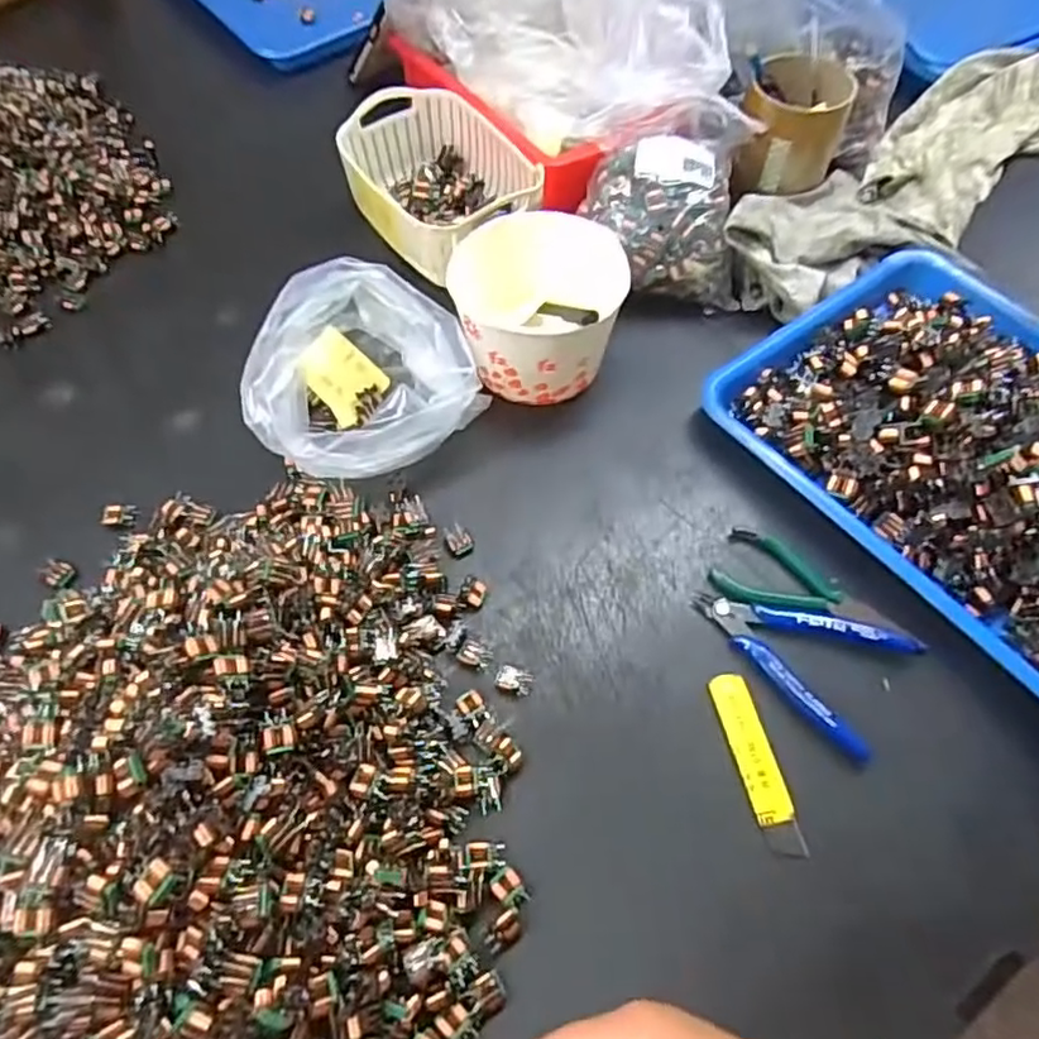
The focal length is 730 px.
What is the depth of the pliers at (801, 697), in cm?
42.4
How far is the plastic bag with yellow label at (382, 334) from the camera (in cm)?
46.9
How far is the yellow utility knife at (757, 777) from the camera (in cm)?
39.9
